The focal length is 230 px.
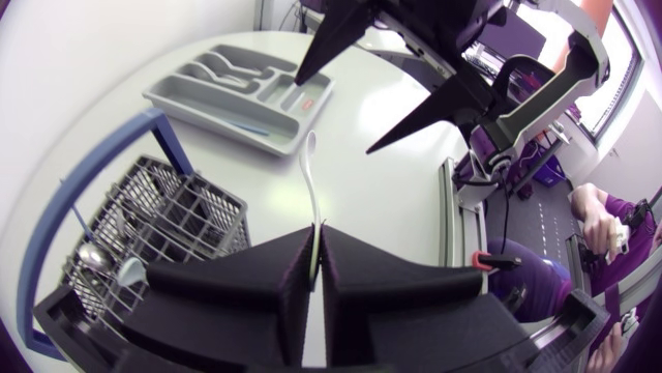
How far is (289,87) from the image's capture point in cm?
47.6

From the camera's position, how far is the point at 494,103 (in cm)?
12.5

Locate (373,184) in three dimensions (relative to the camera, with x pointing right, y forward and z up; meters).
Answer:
(0.091, 0.397, -0.027)

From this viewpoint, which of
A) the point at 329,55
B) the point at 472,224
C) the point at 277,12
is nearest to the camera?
the point at 329,55

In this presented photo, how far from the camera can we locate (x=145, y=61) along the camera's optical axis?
1.777 ft

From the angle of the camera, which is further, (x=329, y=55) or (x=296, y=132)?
(x=296, y=132)

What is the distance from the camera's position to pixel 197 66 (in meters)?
0.47

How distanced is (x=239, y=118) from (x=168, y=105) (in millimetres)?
150

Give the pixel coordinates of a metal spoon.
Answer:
(92, 255)

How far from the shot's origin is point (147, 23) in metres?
0.47

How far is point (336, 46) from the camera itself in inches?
6.04

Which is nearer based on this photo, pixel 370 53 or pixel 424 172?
pixel 424 172

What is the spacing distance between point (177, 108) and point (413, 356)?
46.3cm

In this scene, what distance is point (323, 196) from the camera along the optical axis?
0.36m

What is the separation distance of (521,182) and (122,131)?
84.25 inches

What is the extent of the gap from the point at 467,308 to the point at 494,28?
1.93 metres

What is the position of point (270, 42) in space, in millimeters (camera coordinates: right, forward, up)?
(-176, 718, 437)

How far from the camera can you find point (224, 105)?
43.4 cm
